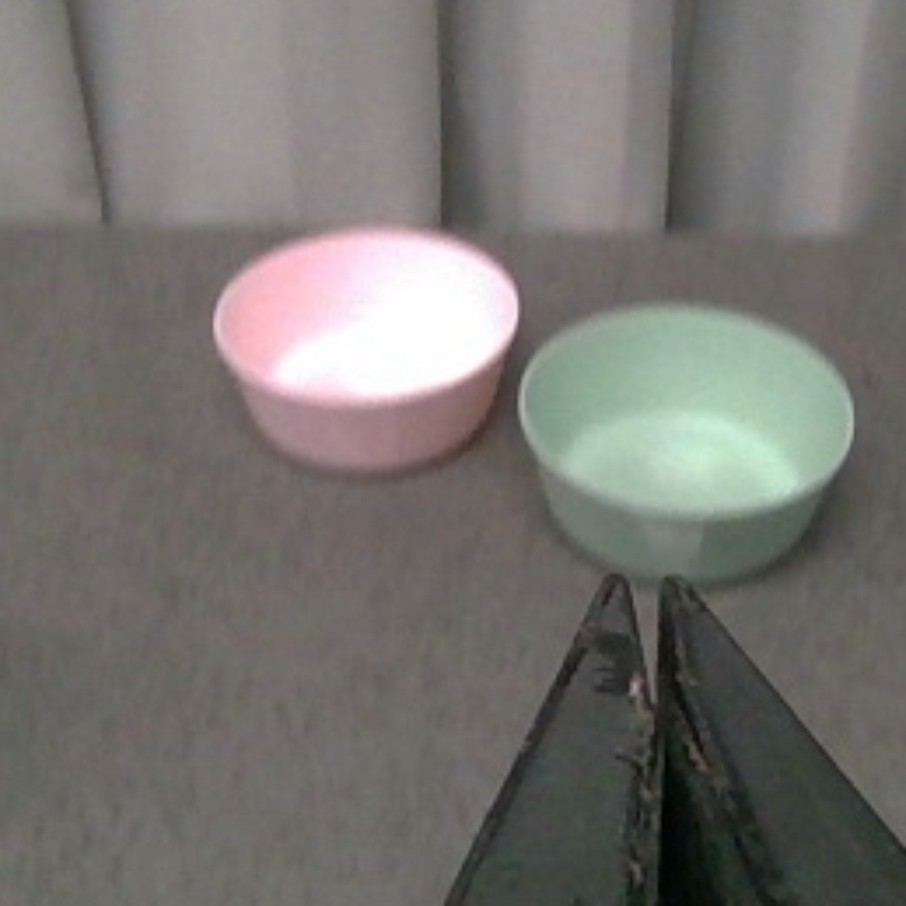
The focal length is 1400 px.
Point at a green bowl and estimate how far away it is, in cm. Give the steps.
Position in the image: (687, 432)
Edges: (529, 444), (848, 444)
Size in pixels = 848 - 529 = 319 px
Real size ~ 11.4 cm
Depth = focal length * real size / size in pixels = 1400 * 11.4 / 319 = 50.0 cm
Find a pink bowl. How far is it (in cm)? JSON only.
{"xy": [362, 337], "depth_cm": 59.8}
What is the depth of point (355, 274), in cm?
59.9
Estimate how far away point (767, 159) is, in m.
0.707
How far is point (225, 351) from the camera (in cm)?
52.7
